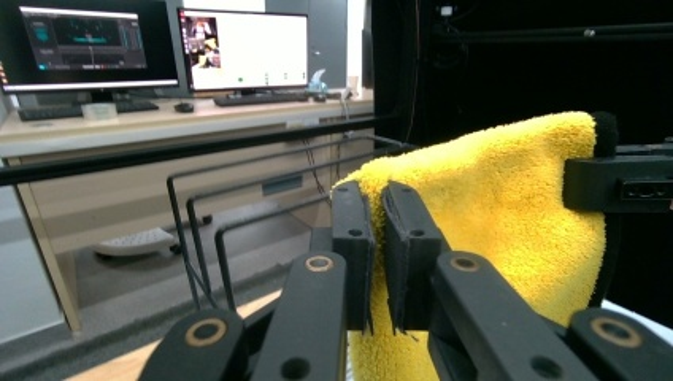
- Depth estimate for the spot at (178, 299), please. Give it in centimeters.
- 143.9 centimeters.
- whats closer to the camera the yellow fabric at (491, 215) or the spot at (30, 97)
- The yellow fabric at (491, 215).
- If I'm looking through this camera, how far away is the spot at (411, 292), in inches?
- 3.2 inches.
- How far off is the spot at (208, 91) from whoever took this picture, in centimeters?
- 162.3 centimeters.
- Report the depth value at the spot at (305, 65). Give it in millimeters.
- 1794 millimeters.
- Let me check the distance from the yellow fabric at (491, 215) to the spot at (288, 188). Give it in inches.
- 59.5 inches.
